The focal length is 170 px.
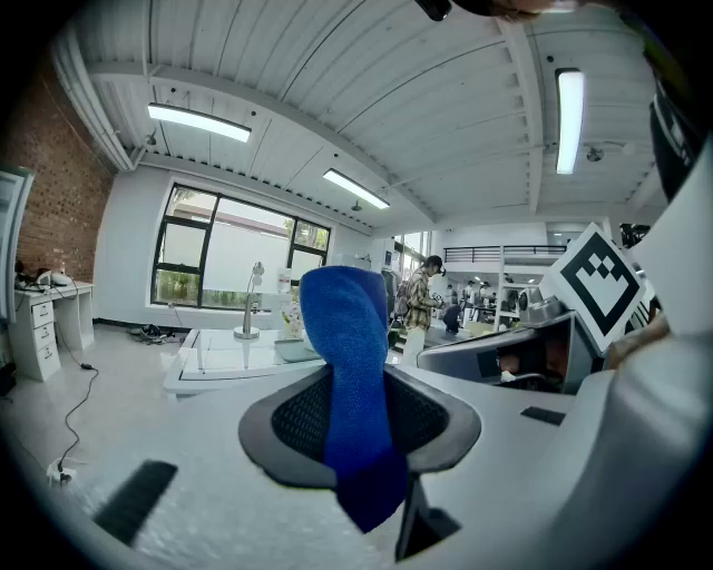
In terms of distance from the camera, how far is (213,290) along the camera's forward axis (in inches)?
103.11

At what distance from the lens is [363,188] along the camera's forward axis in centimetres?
222.1

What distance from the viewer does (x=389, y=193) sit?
281.7 cm

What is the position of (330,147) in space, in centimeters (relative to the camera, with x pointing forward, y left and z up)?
(164.0, 30.7, 158.1)

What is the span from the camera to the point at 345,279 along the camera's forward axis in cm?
10.8

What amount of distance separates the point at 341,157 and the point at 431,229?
2453mm

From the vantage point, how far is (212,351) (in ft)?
1.87

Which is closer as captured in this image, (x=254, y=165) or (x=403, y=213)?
(x=254, y=165)

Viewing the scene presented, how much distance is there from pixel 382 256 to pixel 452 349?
5209mm

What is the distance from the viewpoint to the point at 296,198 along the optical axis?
323.9cm

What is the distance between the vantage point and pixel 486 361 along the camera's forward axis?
0.324ft

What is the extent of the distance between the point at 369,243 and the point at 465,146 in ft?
11.56

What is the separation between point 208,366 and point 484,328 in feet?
14.04

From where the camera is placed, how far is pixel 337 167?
7.464 feet

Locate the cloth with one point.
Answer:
(354, 369)

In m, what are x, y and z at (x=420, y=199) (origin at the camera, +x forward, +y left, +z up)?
(2.862, -1.198, 1.560)

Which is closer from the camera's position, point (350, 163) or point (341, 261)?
point (350, 163)

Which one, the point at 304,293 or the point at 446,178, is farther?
the point at 446,178
